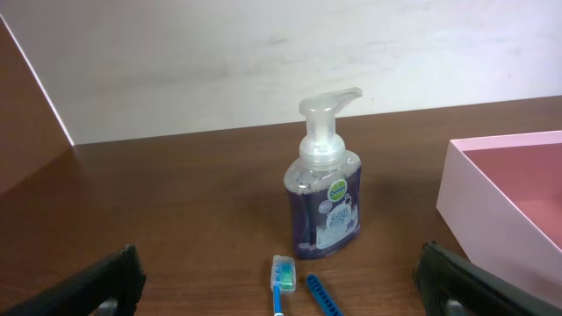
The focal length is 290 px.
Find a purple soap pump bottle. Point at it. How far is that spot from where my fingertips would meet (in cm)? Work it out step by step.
Where the fingertips would meet: at (278, 259), depth ≈ 9.5 cm
Purple soap pump bottle: at (322, 174), depth ≈ 25.5 cm
Ahead = object depth − fingertip depth = 25.5 − 9.5 = 16.0 cm
Right of the fingertips ≈ 3.8 cm
Down from the fingertips ≈ -2.0 cm
Straight-line distance = √(ahead² + right² + down²) = √(16.0² + 3.8² + (-2.0)²) = 16.6 cm
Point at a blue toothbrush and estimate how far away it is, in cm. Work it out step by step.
Position in the image: (284, 272)
Edges: (270, 285), (295, 285)
Size in the image = 295 − 270 = 25 px
True size ≈ 2.4 cm
Depth = focal length × true size / size in the image = 290 × 2.4 / 25 = 27.8 cm
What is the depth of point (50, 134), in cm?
62.6
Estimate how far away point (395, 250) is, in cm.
30.0
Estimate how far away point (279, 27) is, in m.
0.536
